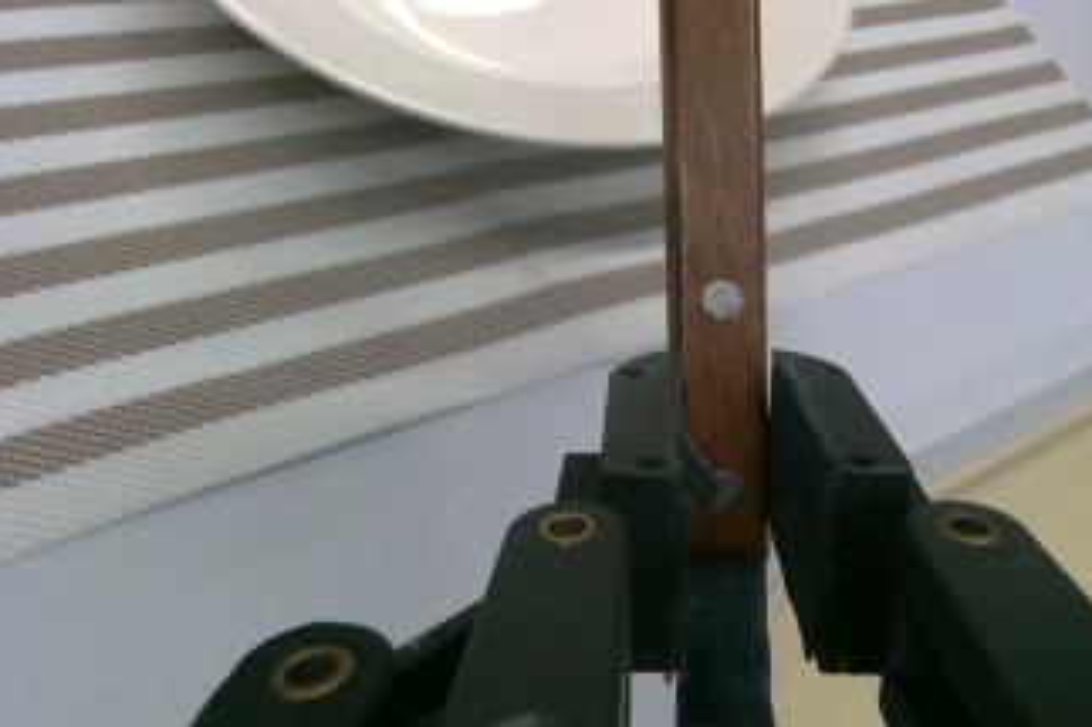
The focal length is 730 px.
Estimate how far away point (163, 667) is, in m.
0.140
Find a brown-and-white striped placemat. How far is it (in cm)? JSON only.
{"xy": [258, 268], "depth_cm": 18.1}
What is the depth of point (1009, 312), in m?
0.242
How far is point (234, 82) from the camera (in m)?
0.204
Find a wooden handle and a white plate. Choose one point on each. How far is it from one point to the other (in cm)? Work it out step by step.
Wooden handle: at (715, 197), depth ≈ 10.3 cm
White plate: at (451, 76), depth ≈ 18.8 cm
Offset in the image plane ≈ 8.2 cm
Depth offset = 18.8 - 10.3 = 8.5 cm
Total distance = √(offset in the image plane² + depth offset²) = √(8.2² + 8.5²) = 11.8 cm
